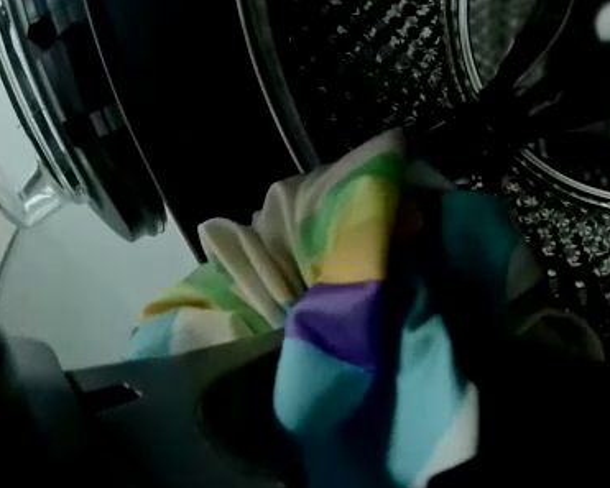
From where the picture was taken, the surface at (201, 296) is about 0.146 meters away.
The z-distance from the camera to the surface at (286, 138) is 0.164 meters.
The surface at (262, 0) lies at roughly 0.118 meters from the camera.
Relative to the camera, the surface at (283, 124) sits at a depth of 0.161 meters.
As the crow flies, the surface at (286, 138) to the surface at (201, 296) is 0.111 meters.
